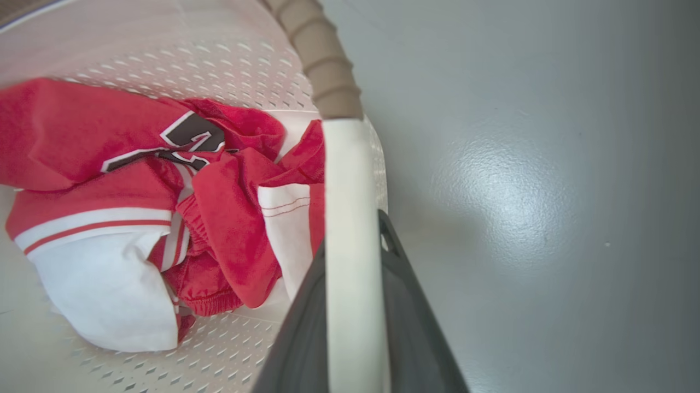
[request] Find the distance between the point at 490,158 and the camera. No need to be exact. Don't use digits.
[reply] Nineteen centimetres.
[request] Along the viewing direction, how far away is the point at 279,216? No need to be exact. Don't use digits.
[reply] Fifteen centimetres.
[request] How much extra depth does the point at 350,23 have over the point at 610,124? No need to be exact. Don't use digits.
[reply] Four centimetres.
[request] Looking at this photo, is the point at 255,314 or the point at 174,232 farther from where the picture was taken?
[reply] The point at 255,314.
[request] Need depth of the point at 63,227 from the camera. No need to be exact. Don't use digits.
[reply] Sixteen centimetres.
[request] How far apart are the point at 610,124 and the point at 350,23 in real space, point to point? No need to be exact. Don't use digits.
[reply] Twenty centimetres.
